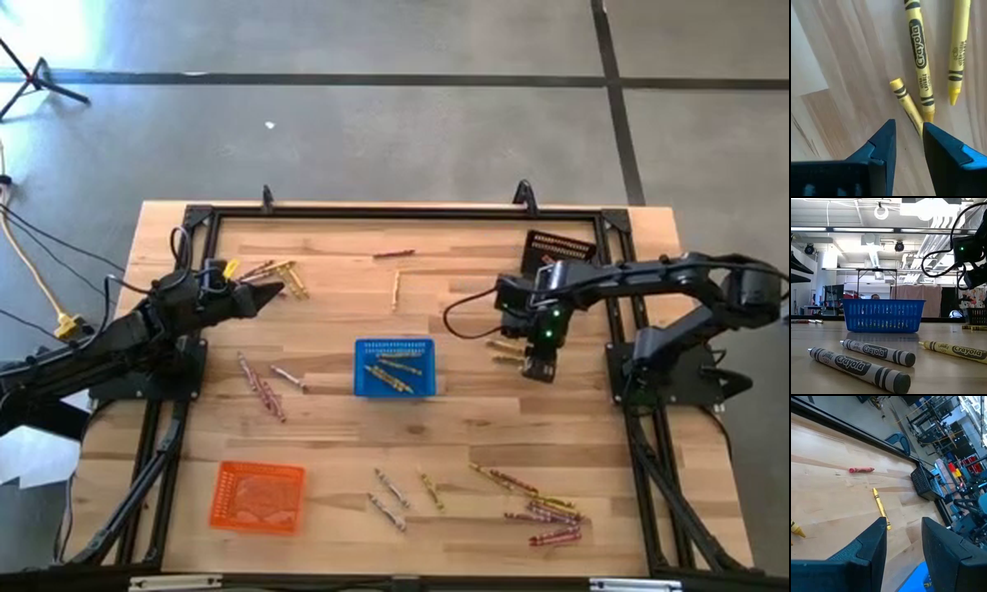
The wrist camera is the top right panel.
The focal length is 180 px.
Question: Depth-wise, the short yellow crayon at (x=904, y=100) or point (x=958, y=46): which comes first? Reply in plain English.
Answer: Point (x=958, y=46), it seems.

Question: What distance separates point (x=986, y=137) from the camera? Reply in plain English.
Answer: Looks like 5.0 inches.

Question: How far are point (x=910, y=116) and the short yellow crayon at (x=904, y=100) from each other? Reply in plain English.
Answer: Straight line: 0.5 inches.

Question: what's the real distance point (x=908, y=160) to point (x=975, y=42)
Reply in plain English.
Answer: Straight line: 4.2 inches.

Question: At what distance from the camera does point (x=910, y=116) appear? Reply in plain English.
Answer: Around 5.3 inches.

